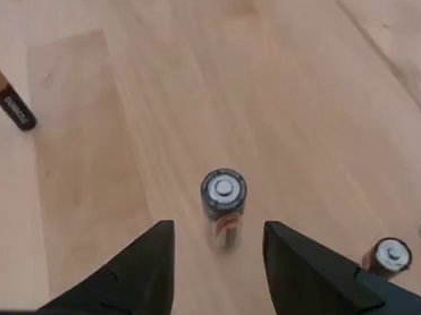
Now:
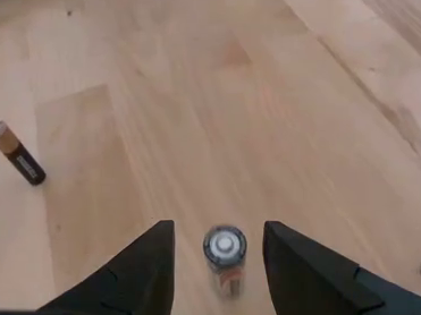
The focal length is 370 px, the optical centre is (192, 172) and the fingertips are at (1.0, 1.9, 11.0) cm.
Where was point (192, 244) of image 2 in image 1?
[188, 195]
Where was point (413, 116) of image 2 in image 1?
out of view
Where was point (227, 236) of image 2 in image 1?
[226, 180]
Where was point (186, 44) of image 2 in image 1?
out of view
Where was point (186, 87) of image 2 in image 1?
[188, 36]
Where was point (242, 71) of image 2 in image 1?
[248, 22]
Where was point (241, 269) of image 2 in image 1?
[239, 216]
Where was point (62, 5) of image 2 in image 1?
out of view
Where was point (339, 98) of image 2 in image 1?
[348, 54]
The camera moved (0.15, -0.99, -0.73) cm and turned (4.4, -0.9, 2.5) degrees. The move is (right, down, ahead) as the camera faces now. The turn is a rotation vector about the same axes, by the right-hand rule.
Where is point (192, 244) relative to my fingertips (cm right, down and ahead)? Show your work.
Match in image 1: (188, 195)
Lens distortion: small
With the camera's turn undone = (188, 195) rotated by (-4.4, 0.9, -2.5) degrees = (195, 224)
Disparity in y = 224 - 244 = -20 px
Pixels from centre = 224 - 172 = 52 px
Depth = (focal length × move down - pixels from centre × move ahead) / disparity = (370 × (-0.99) - 52 × (-0.73)) / (-20) = (-366.3 - (-37.96)) / (-20) = -328.34 / (-20) = 16.4 cm
Right of the camera = (x - centre x) × depth / focal length = (192 - 192) × 16.4 / 370 = 0.0 cm
Down from the camera = (y - centre y) × depth / focal length = (244 - 172) × 16.4 / 370 = 3.2 cm
From the fingertips = (right, down, depth) - fingertips = (0.0, 3.2, 16.4) - (1.0, 1.9, 11.0) = (-1.0, 1.3, 5.4) cm
Between the fingers? no
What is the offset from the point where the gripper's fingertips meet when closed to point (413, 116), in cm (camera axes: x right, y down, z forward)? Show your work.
Match in image 1: out of view, so can't triangulate
Estimated depth ≈ 19.6 cm
Right of the camera ≈ 11.9 cm
Down from the camera ≈ -3.0 cm
From the fingertips = (right, down, depth) - fingertips = (11.9, -3.0, 19.6) - (1.0, 1.9, 11.0) = (10.9, -4.9, 8.6) cm
Between the fingers? no
